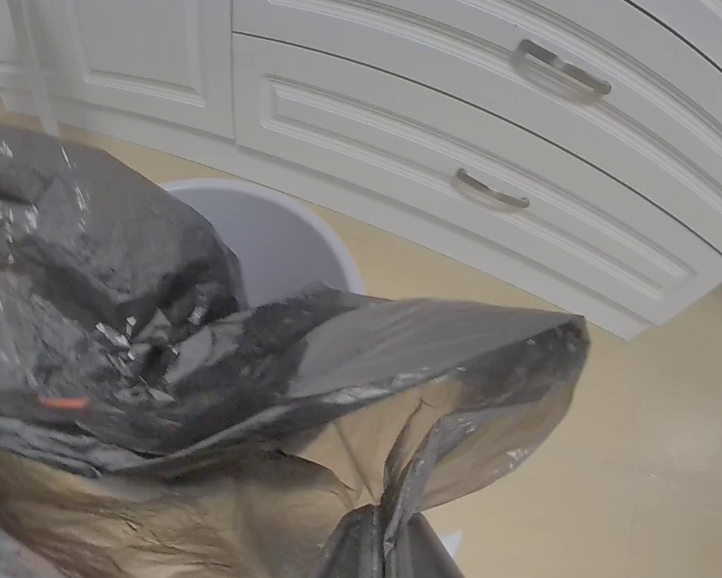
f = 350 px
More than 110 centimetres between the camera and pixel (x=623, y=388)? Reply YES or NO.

NO.

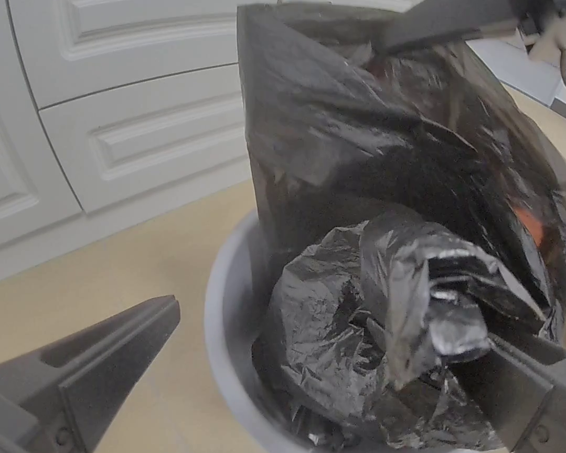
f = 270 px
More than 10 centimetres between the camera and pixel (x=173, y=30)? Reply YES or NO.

YES.

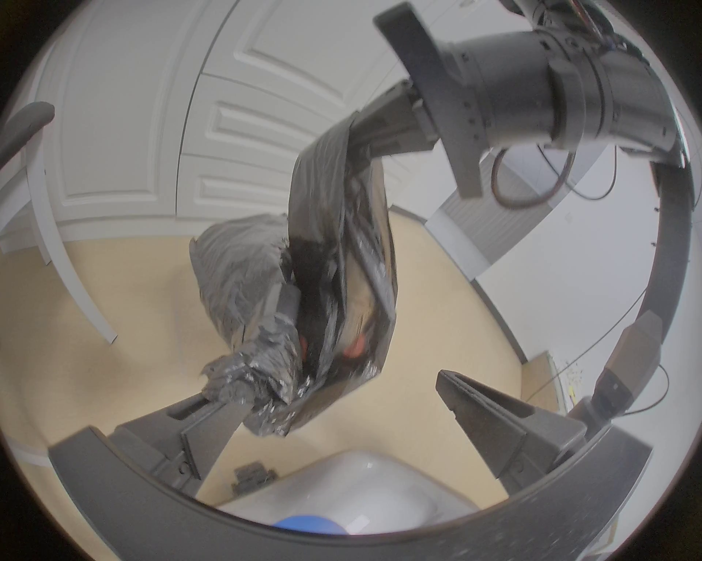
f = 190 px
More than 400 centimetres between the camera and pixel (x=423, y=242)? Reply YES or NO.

NO.

